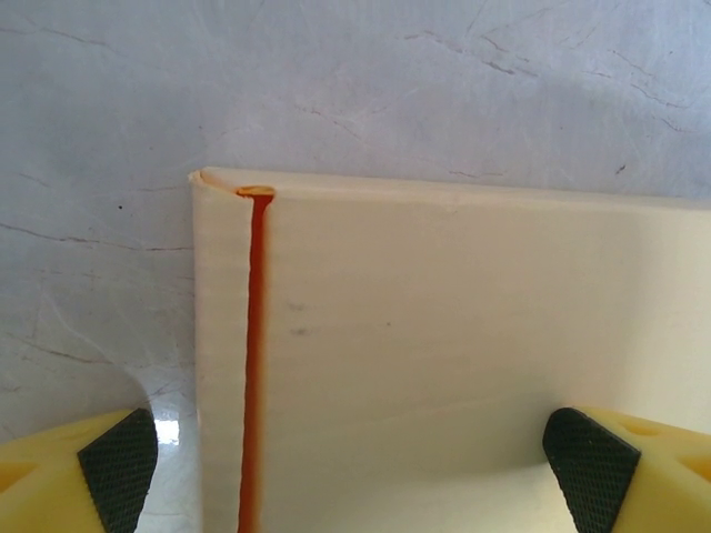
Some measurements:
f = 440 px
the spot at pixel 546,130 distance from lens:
0.118 metres
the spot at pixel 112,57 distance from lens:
0.075 metres
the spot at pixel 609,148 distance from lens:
0.129 metres
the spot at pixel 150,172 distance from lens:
0.082 metres
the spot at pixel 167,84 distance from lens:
0.080 metres
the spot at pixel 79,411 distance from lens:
0.088 metres
